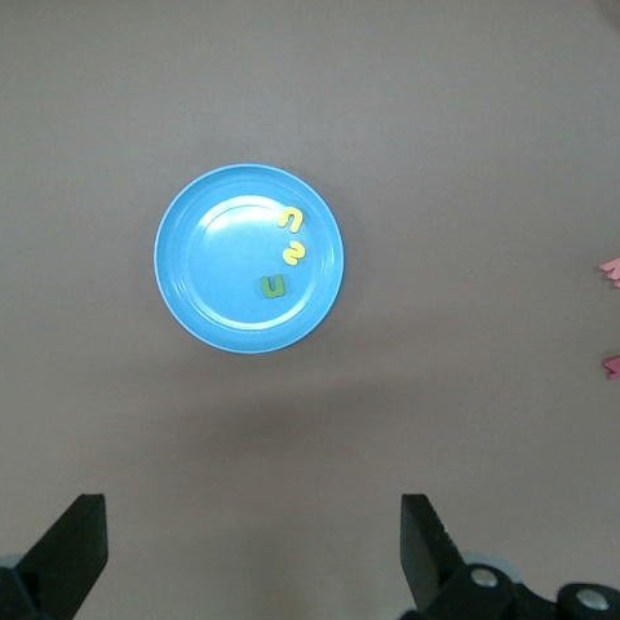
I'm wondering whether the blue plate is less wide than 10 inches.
yes
